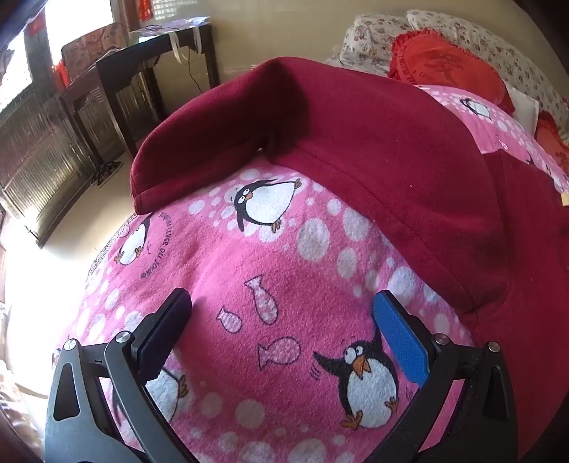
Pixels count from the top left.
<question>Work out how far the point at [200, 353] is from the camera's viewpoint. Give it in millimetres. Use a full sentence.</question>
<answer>The point at [200, 353] has a depth from the camera of 86 mm.</answer>
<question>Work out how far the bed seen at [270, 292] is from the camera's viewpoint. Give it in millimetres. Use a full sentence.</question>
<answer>The bed seen at [270, 292] has a depth from the camera of 104 mm.</answer>
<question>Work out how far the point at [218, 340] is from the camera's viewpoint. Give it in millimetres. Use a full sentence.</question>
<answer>The point at [218, 340] has a depth from the camera of 91 mm.</answer>
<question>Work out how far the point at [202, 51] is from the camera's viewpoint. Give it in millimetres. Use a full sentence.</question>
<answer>The point at [202, 51] has a depth from the camera of 987 mm.</answer>
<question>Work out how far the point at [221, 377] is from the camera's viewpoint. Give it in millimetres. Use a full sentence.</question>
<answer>The point at [221, 377] has a depth from the camera of 78 mm.</answer>
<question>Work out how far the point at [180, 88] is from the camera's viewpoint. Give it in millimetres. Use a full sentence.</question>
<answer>The point at [180, 88] has a depth from the camera of 1363 mm.</answer>
